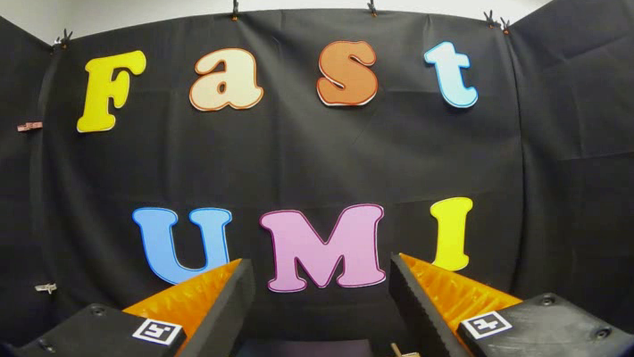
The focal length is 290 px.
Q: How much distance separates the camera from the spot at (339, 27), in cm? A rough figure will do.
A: 79 centimeters
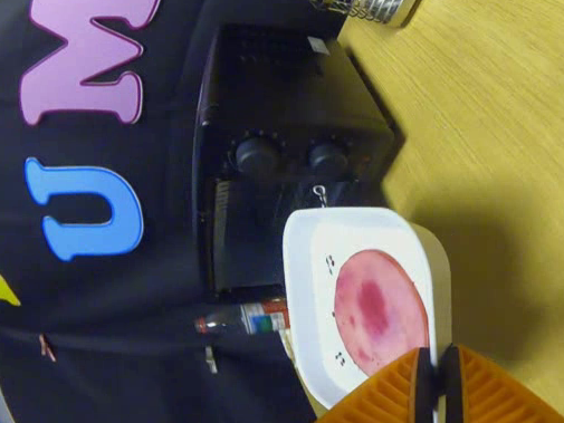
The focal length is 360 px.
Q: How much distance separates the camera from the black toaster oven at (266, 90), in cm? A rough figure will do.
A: 31 centimeters
